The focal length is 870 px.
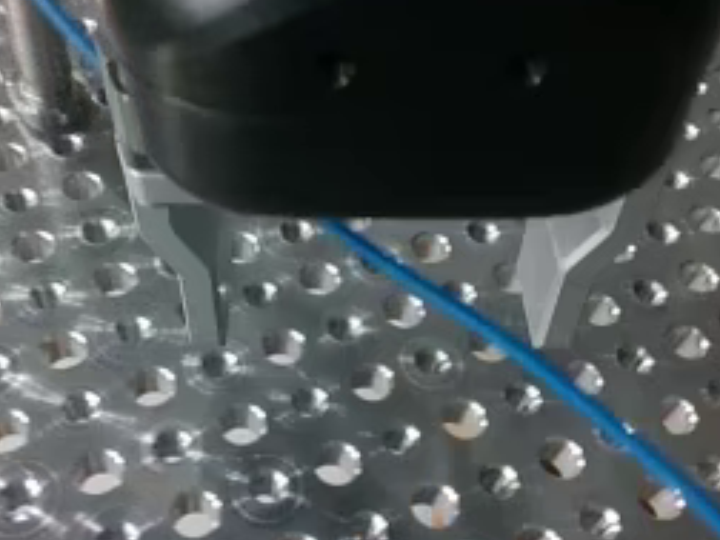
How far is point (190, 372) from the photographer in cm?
17.5

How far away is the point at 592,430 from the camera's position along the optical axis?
0.180 m

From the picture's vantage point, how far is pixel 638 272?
20.8 cm

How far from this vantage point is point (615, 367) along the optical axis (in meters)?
0.191

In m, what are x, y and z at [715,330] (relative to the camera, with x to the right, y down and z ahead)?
(0.080, 0.014, 0.201)

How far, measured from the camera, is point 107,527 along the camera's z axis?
154 mm

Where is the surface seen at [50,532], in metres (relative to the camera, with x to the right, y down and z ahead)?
(-0.055, 0.047, 0.151)

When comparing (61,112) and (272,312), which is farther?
(61,112)

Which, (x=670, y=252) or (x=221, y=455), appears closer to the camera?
(x=221, y=455)

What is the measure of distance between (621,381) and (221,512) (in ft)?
0.292

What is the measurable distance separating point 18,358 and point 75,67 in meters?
0.088

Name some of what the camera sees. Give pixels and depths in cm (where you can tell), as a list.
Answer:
- blue cable (498, 344)
- upright post (35, 30): 19.0 cm

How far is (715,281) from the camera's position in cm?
21.0

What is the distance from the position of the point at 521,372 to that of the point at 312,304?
0.154ft

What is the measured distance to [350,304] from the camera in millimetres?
191

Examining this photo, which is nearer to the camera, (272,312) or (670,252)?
(272,312)

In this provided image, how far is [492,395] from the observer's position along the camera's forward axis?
18.2cm

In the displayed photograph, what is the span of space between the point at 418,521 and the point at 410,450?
15 millimetres
